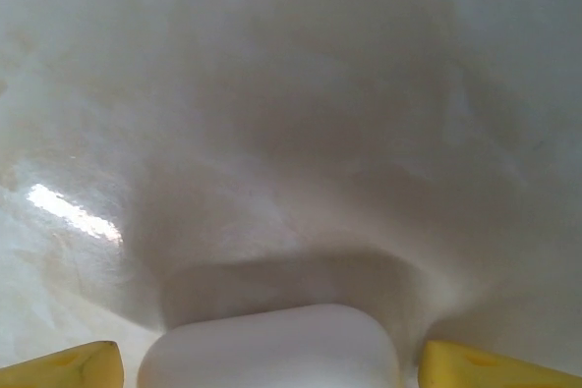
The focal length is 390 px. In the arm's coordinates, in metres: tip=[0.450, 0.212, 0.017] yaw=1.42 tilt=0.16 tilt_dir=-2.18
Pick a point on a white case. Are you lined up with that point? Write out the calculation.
White case: at (273, 377)
Going straight down, the gripper lands at: (271, 360)
Error right in the picture ~ 0.003 m
Error up in the picture ~ 0.009 m, after correcting for the viewing angle (in raw pixels, the point is below the landing spot)
Picture right, in the arm's axes = (cos(yaw), sin(yaw)) = (cos(1.42), sin(1.42)) = (0.150, 0.989)
Picture up, in the arm's axes = (-sin(yaw), cos(yaw)) = (-0.989, 0.150)
Move = error right * picture right + error up * picture up = 0.003 * (0.150, 0.989) + 0.009 * (-0.989, 0.150) = (-0.008, 0.004) m
Goal = tip + move = (0.450, 0.212) + (-0.008, 0.004) = (0.442, 0.216) m
Distance to move = sqrt((-0.008)**2 + 0.004**2) = 0.009 m
Lined up (within 0.02 m)? 0.009 < 0.02, so yes
